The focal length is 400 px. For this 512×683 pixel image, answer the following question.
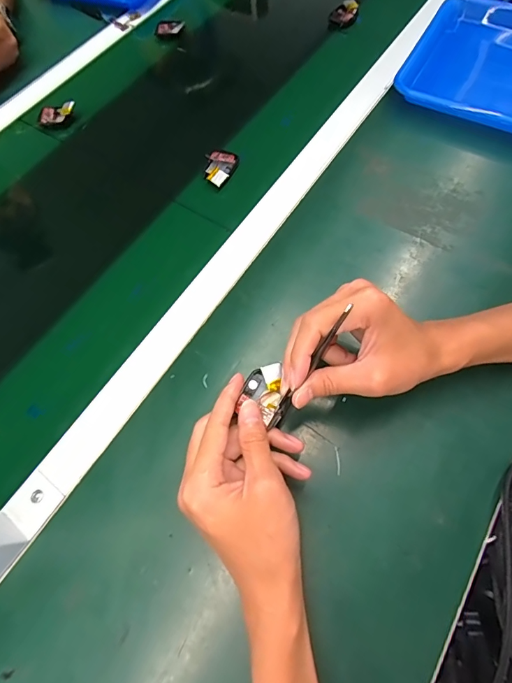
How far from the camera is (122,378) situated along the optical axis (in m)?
0.400

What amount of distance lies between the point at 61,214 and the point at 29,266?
20.4 cm

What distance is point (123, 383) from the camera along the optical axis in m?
0.397

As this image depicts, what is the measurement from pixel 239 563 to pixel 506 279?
0.364m

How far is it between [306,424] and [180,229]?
266mm

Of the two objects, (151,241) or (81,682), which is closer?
(81,682)

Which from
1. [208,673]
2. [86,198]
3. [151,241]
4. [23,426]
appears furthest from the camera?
[86,198]

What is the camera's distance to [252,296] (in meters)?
0.419

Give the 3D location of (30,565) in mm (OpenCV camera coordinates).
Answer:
(-184, 179, 346)

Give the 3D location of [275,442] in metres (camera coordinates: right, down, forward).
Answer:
(0.015, 0.078, 0.331)

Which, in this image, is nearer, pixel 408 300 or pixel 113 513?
pixel 113 513

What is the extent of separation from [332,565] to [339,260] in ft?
0.918

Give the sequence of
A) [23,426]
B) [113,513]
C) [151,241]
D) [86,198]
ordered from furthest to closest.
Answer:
1. [86,198]
2. [151,241]
3. [23,426]
4. [113,513]

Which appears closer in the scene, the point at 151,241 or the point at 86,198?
the point at 151,241

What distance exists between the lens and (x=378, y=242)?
43.4 centimetres

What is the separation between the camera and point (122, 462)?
1.211ft

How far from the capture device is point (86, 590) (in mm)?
338

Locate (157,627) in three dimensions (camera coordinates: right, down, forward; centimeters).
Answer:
(-7.4, 21.1, 32.6)

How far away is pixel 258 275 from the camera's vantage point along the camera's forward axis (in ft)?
1.398

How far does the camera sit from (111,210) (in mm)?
1274

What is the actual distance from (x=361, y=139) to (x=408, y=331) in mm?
303

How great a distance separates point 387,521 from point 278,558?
0.383 feet

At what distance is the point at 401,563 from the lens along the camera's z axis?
13.17 inches
